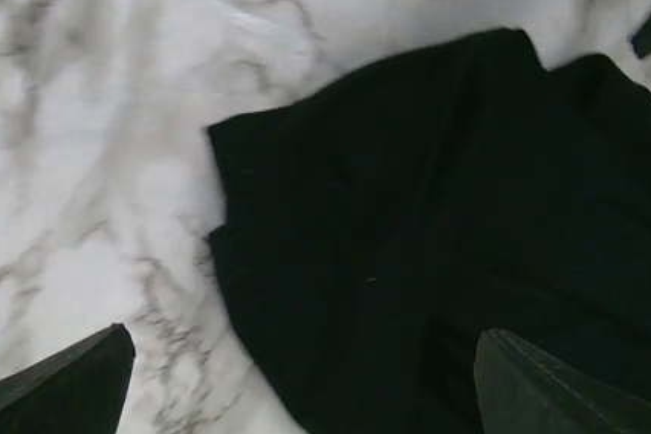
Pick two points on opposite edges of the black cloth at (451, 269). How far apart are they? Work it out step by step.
Real size ≈ 21.7 cm
Endpoints: (293, 417), (643, 91)
Size in the image = √((643 − 293)² + (417 − 91)²) = 478 px
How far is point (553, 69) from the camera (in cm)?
28.0
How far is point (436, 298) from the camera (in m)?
0.248
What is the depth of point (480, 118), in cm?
23.2
